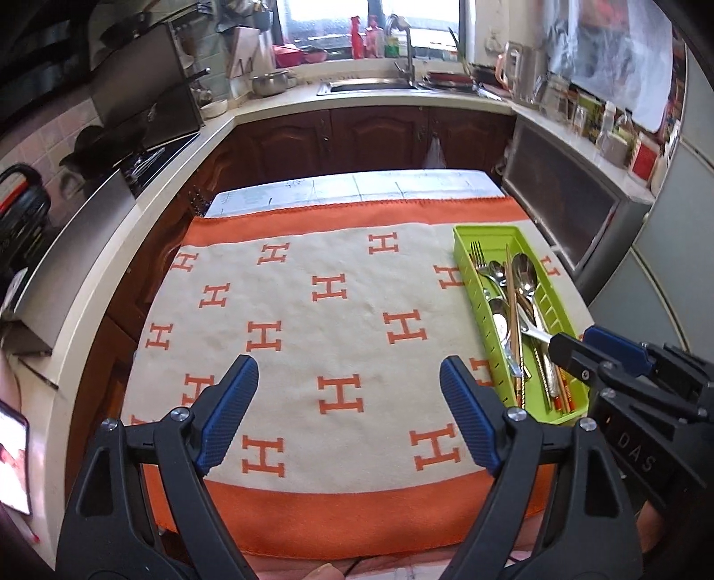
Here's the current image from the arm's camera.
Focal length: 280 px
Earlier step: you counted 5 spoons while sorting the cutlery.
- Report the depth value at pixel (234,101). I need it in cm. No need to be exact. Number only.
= 88
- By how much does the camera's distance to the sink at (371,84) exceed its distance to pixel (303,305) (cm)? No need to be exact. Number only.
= 65
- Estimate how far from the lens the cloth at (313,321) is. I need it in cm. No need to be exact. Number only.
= 33
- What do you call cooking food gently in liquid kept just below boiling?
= Simmering
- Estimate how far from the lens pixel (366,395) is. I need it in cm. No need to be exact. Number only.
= 27
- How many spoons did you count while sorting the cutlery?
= I counted 5 spoons.
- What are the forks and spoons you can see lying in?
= A green plastic basket
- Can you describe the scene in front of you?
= I'm in a kitchen, facing a table covered with a cream cloth that has orange borders and orange H-shaped patterns. A green basket of cutlery and chopsticks sits on the right side of the table. Behind it, a pale counter curves around the room above dark wooden cabinets, with a window at the back.
